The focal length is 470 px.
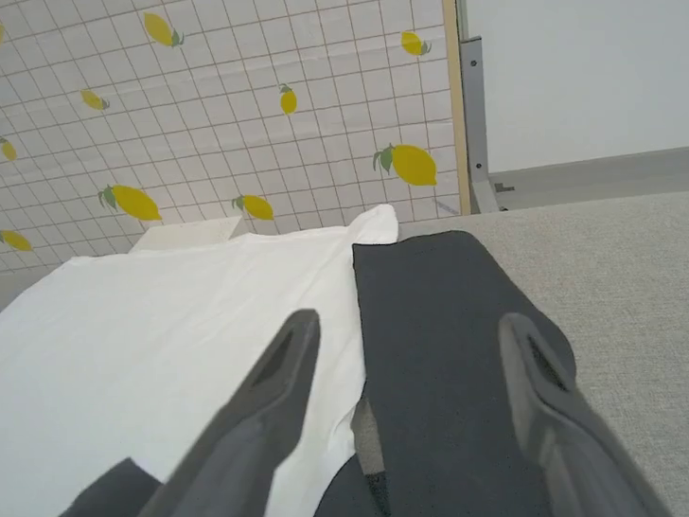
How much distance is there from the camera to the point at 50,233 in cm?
113.2

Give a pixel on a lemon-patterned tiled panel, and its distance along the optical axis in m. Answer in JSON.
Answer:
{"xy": [166, 132], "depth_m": 0.941}

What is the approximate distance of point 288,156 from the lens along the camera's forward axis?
93.4 centimetres

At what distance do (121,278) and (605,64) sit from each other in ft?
3.145

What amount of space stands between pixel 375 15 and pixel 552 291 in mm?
635

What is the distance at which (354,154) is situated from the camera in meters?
0.910

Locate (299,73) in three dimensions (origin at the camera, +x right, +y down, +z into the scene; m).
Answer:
(-0.075, -0.323, 0.842)

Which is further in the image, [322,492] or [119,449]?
[119,449]

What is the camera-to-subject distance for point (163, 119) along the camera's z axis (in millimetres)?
928

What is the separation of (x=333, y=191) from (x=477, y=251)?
642 millimetres

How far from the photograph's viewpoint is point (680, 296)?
269 millimetres

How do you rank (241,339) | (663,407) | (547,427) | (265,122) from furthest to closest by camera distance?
(265,122)
(241,339)
(663,407)
(547,427)

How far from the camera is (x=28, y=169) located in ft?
3.389

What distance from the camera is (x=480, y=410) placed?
0.745 ft

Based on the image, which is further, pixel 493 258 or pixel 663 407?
pixel 493 258

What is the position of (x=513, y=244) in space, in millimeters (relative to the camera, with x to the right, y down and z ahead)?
(134, -11, 358)

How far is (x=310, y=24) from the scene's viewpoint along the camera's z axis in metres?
0.793

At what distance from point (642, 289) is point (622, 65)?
0.833 metres
